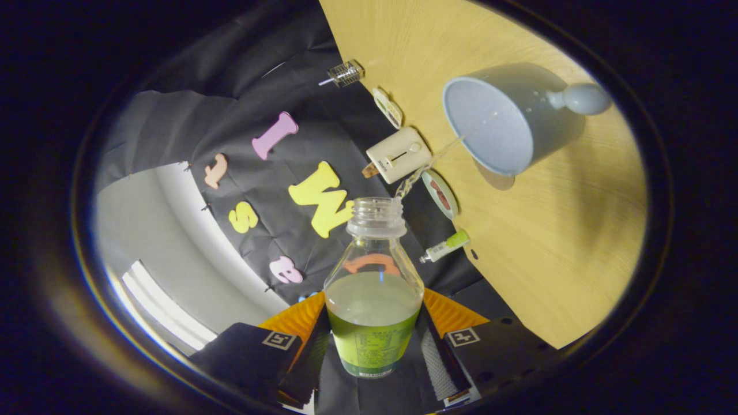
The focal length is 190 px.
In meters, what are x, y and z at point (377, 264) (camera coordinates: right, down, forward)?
(0.002, 0.034, 0.099)

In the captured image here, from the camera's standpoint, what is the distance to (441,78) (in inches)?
9.10

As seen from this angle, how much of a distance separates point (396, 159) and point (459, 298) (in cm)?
91.9

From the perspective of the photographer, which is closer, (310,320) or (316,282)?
(310,320)

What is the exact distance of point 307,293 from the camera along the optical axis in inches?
44.92

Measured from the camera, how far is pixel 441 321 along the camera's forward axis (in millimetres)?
84

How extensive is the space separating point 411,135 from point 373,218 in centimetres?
43.7

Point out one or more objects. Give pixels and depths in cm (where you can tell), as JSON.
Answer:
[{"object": "uncapped bottle", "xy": [373, 288], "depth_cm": 9.5}, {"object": "cup", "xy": [490, 124]}, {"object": "tabletop", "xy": [553, 242]}]

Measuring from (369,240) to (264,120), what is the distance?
3.382 ft

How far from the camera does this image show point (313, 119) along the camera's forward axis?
727mm

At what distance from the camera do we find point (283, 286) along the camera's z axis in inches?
45.40

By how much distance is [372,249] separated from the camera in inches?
3.97

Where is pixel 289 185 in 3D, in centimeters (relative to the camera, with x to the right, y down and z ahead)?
(-43.4, -15.2, 87.1)

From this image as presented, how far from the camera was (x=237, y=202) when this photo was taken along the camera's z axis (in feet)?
3.117

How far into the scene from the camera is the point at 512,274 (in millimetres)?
418

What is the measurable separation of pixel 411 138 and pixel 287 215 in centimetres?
79.5

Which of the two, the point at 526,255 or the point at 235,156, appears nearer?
the point at 526,255
